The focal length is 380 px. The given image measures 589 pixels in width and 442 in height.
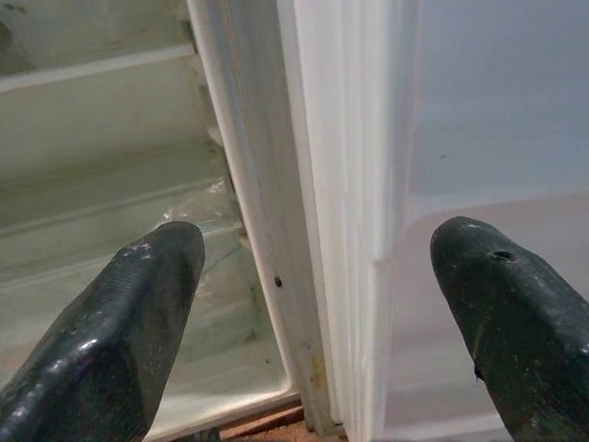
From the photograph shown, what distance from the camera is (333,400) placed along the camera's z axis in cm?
40.5

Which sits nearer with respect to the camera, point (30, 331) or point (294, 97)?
point (294, 97)

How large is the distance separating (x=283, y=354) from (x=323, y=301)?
0.121 meters

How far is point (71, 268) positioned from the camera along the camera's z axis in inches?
15.67

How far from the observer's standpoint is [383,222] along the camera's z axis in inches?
5.69

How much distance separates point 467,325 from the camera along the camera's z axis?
0.277ft

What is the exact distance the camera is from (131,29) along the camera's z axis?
339 mm

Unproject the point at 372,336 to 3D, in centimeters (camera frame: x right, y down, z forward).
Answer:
(3.8, 5.9, 19.1)

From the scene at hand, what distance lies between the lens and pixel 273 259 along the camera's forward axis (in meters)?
0.285

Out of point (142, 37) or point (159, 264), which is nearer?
point (159, 264)

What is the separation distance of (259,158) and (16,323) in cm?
38.1

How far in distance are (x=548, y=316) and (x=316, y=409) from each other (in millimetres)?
426

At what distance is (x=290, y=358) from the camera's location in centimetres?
38.3

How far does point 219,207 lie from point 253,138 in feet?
0.634

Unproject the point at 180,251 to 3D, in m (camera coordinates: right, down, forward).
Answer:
(-0.026, 0.007, 0.083)

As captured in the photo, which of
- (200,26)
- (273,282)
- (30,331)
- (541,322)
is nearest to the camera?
(541,322)

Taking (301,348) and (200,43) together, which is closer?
(200,43)

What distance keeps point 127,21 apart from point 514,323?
0.388 meters

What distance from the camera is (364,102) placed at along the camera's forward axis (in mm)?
121

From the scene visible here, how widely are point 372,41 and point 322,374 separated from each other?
0.341 metres

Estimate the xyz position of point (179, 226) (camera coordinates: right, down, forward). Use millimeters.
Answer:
(-30, 1, 93)

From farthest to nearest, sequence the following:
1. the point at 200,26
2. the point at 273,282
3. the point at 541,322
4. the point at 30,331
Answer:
the point at 30,331 > the point at 273,282 > the point at 200,26 > the point at 541,322

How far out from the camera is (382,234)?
148 millimetres
